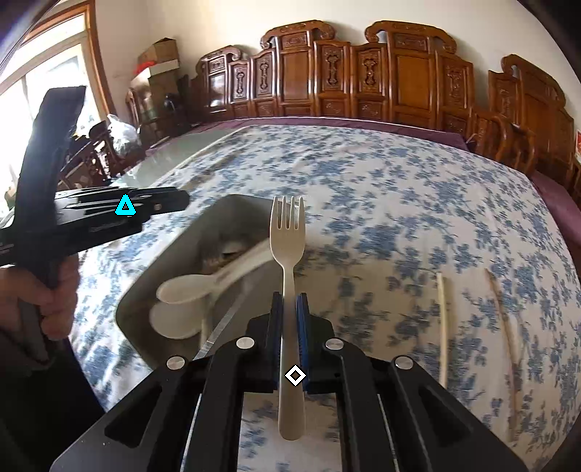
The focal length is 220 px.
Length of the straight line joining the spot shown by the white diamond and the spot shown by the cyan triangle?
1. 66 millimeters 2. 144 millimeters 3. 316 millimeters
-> 2. 144 millimeters
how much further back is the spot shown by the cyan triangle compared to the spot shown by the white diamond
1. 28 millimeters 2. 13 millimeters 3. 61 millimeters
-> 1. 28 millimeters
